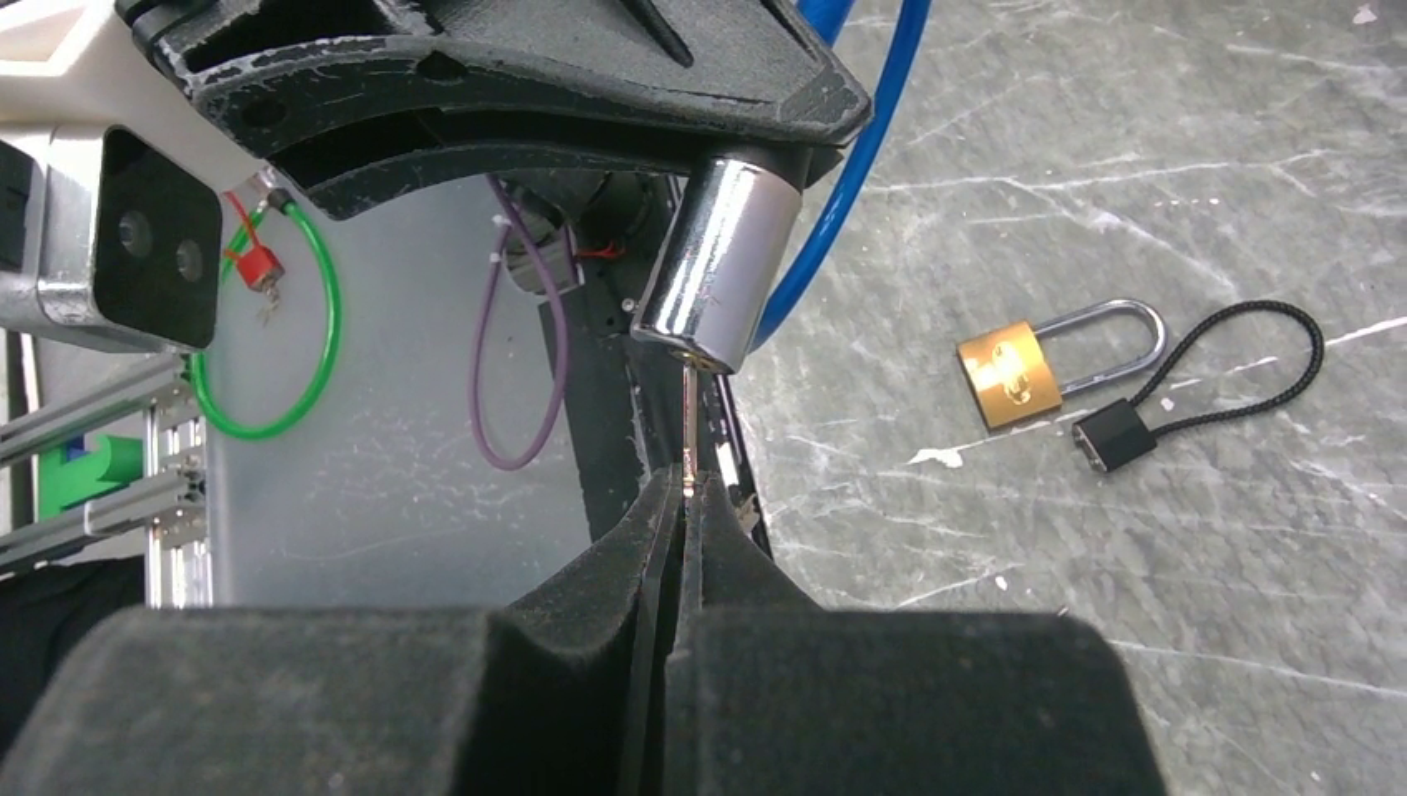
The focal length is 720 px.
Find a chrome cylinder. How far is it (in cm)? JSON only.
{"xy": [715, 269], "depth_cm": 14.2}
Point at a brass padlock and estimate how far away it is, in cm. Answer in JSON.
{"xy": [1017, 390], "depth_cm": 43.4}
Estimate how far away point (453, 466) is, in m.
0.57
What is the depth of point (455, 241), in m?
0.62
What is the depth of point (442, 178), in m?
0.17
